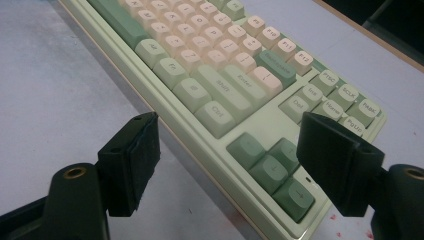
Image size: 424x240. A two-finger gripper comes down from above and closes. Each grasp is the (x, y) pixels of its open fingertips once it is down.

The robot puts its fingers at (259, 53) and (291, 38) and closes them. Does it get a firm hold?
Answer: Yes

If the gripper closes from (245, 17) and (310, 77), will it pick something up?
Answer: No

